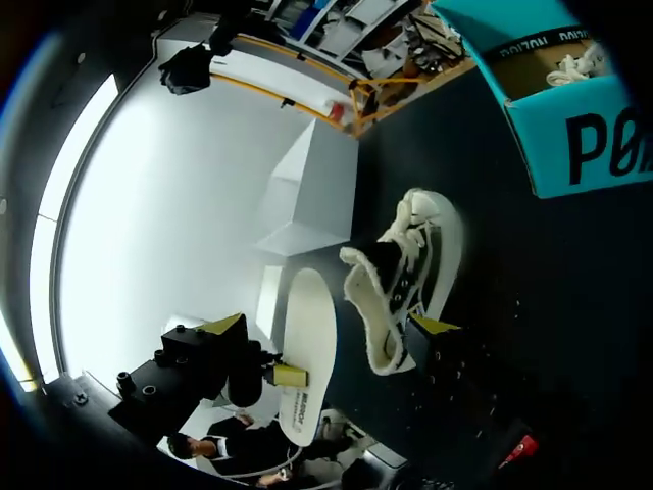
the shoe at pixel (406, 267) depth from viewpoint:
8.9 inches.
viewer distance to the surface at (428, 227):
9.4 inches.
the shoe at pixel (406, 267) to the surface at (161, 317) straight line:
65.0 inches.
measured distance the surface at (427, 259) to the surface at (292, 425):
10.6 inches.
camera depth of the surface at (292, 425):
7.9 inches.
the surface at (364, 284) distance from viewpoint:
11.0 inches.
